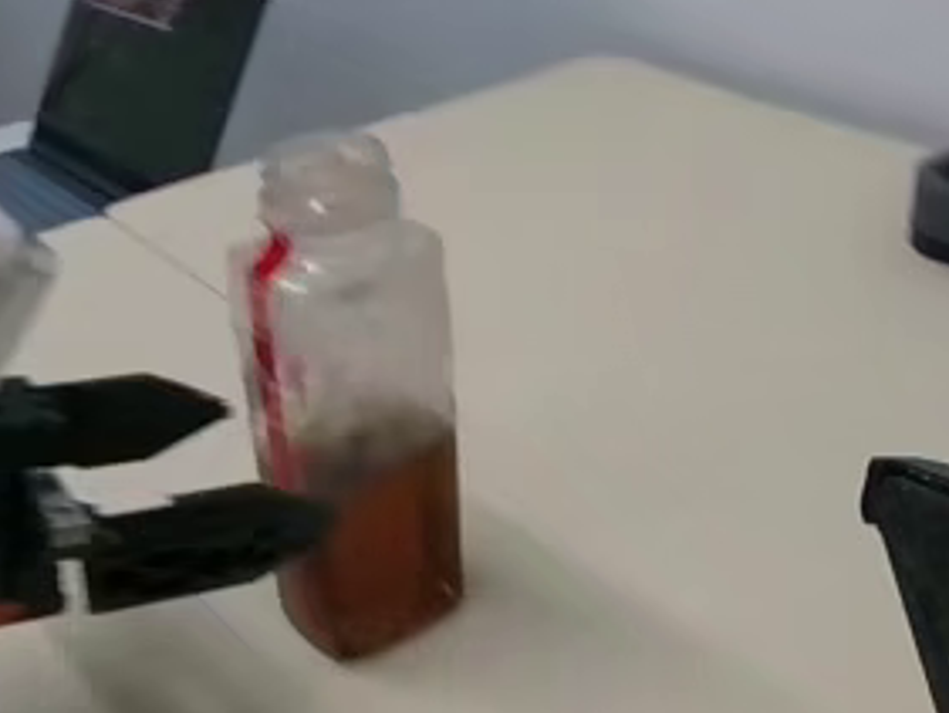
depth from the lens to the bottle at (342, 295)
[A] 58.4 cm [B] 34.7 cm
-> [B]
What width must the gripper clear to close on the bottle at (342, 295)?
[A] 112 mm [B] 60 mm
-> [B]
